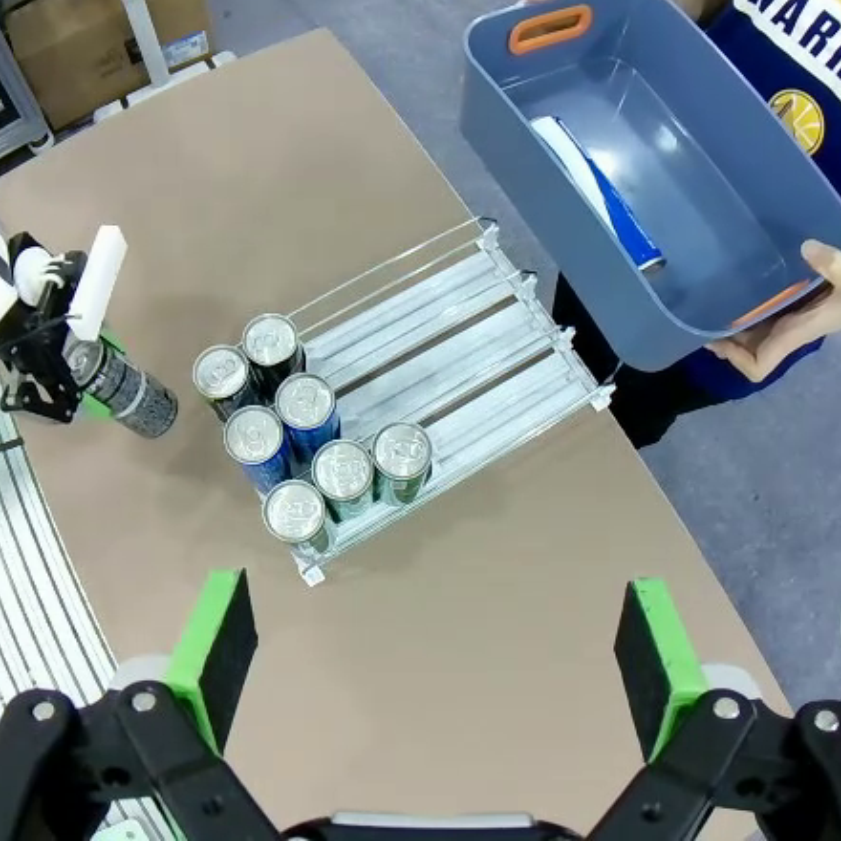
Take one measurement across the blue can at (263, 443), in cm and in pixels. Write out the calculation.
Actual size ≈ 4.7 cm
Edges: (237, 462), (283, 430)
Size in the image = √((283 − 237)² + (462 − 430)²) = 56 px
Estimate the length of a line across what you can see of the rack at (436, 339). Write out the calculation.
Actual size ≈ 26.1 cm
Edges: (338, 287), (458, 482)
Size in the image = √((458 − 338)² + (482 − 287)²) = 229 px
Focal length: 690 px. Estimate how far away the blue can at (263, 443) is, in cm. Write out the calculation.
Depth = focal length × actual size ÷ size in the image = 690 × 4.7 ÷ 56 = 57.9 cm
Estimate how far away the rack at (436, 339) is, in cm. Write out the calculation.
Depth = focal length × actual size ÷ size in the image = 690 × 26.1 ÷ 229 = 78.6 cm
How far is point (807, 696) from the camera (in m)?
1.52
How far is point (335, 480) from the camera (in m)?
0.57
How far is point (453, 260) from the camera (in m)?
0.80
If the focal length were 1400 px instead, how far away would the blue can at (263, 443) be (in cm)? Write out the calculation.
Depth = focal length × actual size ÷ size in the image = 1400 × 4.7 ÷ 56 = 117.5 cm
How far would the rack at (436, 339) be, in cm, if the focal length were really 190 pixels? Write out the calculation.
Depth = focal length × actual size ÷ size in the image = 190 × 26.1 ÷ 229 = 21.7 cm
